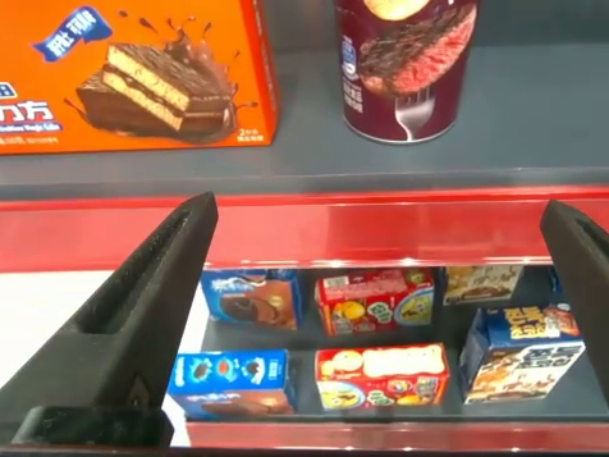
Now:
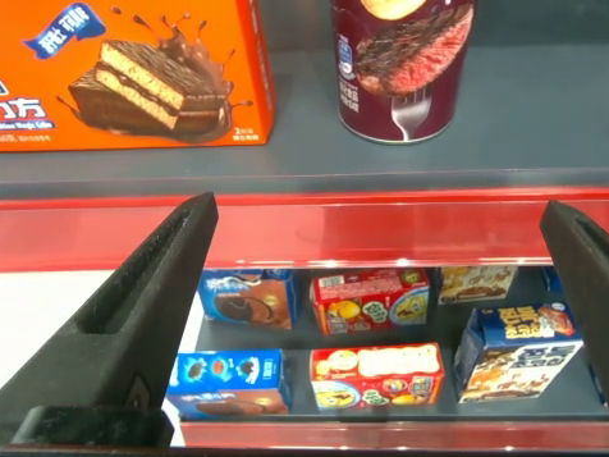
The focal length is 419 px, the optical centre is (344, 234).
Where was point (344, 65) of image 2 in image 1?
[348, 66]
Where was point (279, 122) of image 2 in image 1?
[284, 122]
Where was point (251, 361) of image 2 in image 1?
[256, 362]
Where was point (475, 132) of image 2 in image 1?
[479, 132]
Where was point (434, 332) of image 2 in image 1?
[439, 332]
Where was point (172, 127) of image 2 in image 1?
[177, 128]
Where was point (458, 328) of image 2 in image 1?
[463, 328]
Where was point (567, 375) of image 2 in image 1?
[573, 376]
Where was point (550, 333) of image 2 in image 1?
[556, 333]
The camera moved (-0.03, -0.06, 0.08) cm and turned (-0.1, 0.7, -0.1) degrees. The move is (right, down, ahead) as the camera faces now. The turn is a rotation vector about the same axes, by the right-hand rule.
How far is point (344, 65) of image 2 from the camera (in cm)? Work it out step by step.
In image 1: (348, 66)
Lens distortion: small
Corrected for the turn = (348, 66) rotated by (0.1, -0.7, 0.1) degrees = (343, 65)
Disparity in x = 343 - 344 = -1 px, too small to triangulate
Depth by eye ≈ 20.6 cm
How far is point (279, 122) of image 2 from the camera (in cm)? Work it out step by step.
In image 1: (284, 122)
Lens distortion: small
Corrected for the turn = (284, 122) rotated by (0.1, -0.7, 0.1) degrees = (279, 121)
Disparity in y = 121 - 122 = -1 px, too small to triangulate
Depth by eye ≈ 24.0 cm
